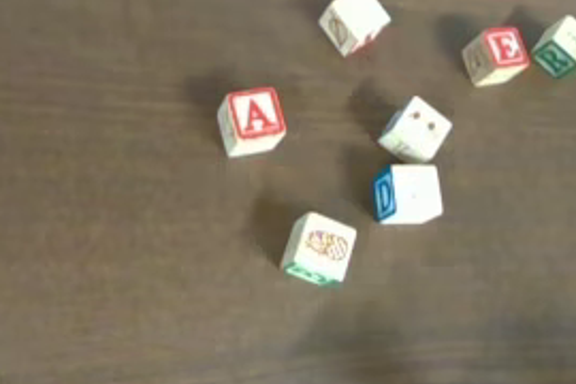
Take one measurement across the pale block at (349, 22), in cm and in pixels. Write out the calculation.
Actual size ~ 4.2 cm
Opposite edges: (328, 38), (378, 2)
Size in the image = sqrt((378 - 328)**2 + (38 - 2)**2) = 62 px
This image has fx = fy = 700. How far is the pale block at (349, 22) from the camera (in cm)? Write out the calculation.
Depth = focal length * actual size / size in the image = 700 * 4.2 / 62 = 47.4 cm
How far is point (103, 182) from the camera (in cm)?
39.5
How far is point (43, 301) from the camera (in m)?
0.361
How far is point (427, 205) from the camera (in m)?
0.421
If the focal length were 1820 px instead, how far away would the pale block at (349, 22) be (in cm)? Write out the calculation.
Depth = focal length * actual size / size in the image = 1820 * 4.2 / 62 = 123.3 cm
